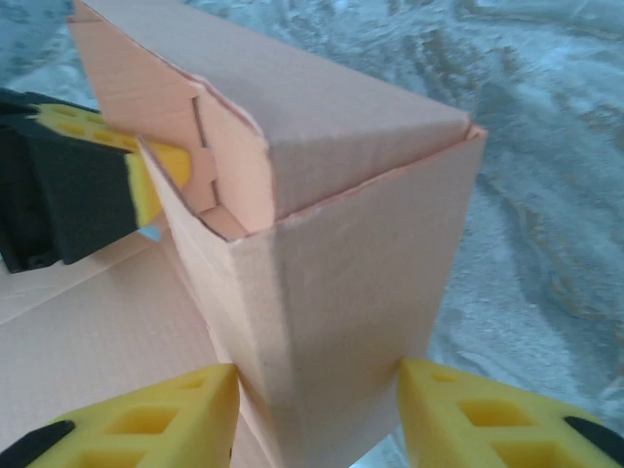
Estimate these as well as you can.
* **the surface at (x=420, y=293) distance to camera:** 82 millimetres
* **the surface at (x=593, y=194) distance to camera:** 264 millimetres
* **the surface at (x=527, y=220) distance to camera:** 270 millimetres
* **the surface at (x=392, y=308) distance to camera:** 78 millimetres
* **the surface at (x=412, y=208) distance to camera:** 65 millimetres
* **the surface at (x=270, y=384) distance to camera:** 73 millimetres
